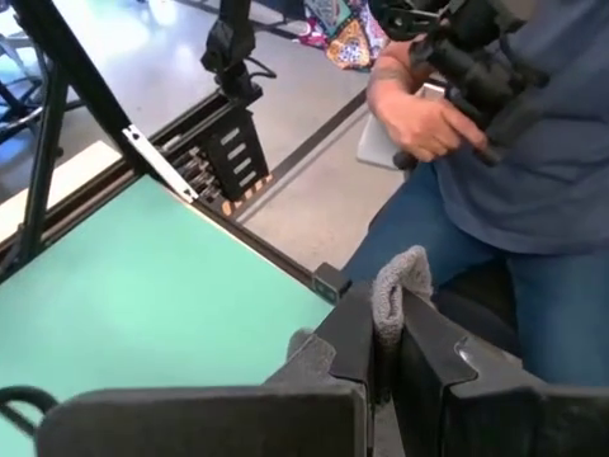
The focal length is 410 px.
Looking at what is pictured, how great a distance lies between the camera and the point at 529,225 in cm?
63.1

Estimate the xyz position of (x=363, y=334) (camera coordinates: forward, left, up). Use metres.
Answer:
(0.074, -0.011, -0.019)

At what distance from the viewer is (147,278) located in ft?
2.157

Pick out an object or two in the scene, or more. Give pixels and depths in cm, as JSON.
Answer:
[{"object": "person", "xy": [566, 152], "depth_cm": 51.9}, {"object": "towel", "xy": [391, 286], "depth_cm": 9.2}]

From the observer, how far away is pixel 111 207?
2.532ft

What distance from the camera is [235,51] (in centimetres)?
73.8

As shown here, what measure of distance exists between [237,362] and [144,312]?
0.172 m

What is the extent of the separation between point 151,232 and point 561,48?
2.125 feet

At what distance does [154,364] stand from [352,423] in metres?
0.590

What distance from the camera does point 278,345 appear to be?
1.800 ft

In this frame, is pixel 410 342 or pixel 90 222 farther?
pixel 90 222

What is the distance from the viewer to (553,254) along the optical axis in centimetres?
65.1

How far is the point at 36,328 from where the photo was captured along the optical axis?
0.636m

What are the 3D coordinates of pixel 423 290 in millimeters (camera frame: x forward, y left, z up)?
(98, -29, -15)

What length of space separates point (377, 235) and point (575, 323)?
0.366m

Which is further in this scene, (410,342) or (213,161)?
(213,161)

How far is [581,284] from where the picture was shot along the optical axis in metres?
0.622

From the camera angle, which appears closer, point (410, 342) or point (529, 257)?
point (410, 342)
